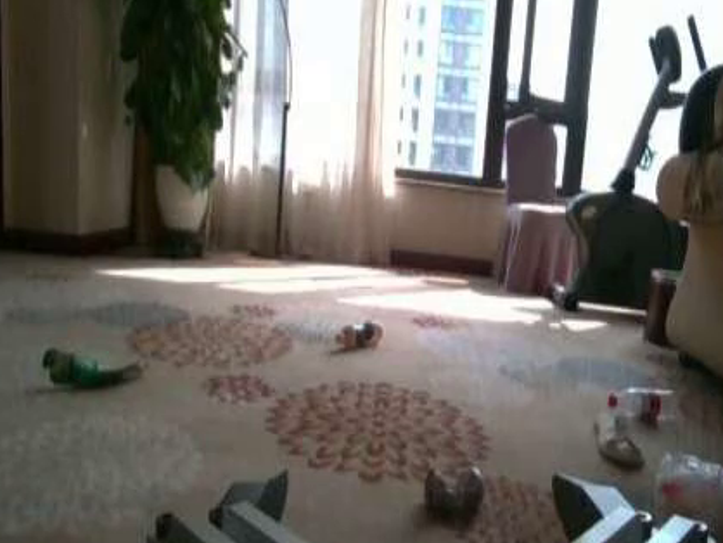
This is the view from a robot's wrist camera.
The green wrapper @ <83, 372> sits 149cm from the camera.
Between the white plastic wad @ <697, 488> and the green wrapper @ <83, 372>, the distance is 142cm.
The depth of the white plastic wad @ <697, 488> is 92cm.
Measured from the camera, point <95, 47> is 336cm away.
